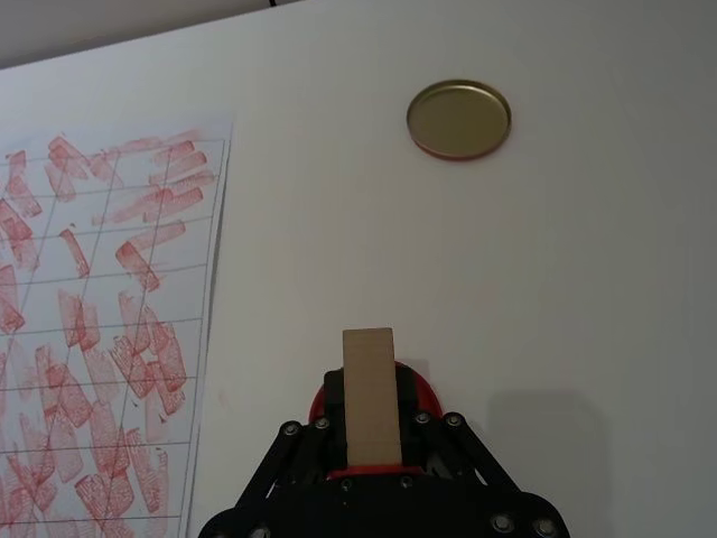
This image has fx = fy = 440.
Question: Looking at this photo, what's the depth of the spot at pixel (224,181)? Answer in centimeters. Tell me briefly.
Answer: I'd say 28.7cm.

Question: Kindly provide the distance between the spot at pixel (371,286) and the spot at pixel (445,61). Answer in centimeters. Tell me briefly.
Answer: The distance is about 17.8cm.

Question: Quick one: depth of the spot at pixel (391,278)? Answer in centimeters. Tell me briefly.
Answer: That's 24.5cm.

